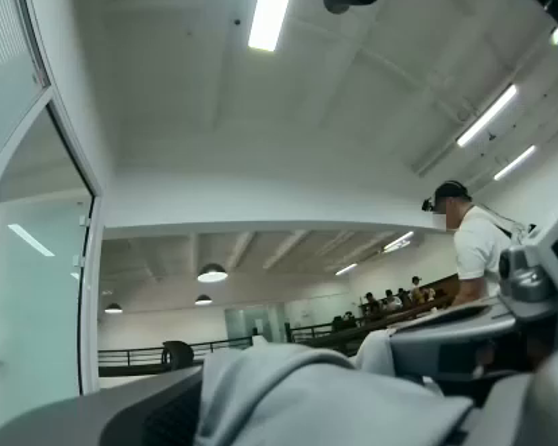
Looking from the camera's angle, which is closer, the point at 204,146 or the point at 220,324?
the point at 204,146

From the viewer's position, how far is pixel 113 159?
1626 mm

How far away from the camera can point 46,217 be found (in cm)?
96.8

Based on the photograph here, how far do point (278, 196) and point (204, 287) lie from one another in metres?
5.77

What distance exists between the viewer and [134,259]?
14.840 feet

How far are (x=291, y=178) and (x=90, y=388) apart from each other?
2.78 metres

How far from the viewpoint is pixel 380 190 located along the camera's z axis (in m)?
3.31

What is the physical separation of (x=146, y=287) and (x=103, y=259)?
221.1cm

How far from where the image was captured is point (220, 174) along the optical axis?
2.17 metres

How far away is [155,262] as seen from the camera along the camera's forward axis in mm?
5151

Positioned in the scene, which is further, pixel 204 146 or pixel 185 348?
pixel 204 146

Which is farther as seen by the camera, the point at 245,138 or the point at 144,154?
the point at 245,138

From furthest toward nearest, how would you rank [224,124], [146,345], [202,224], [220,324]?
[220,324], [146,345], [224,124], [202,224]

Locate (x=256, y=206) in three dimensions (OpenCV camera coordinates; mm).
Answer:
(-221, -167, 2092)

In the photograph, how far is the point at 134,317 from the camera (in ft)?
16.84

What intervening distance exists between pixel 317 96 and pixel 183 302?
6.83 metres

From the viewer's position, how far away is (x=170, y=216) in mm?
1661

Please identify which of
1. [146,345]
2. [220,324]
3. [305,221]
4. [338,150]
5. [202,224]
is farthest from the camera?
[220,324]

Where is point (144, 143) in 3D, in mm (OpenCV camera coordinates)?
(-1490, -1009, 2034)

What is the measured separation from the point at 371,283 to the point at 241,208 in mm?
6984

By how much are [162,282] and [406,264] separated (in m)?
8.51

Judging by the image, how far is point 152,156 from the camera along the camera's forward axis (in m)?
1.98

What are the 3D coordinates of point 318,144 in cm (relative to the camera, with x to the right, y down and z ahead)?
(63.4, -121.1, 324.0)
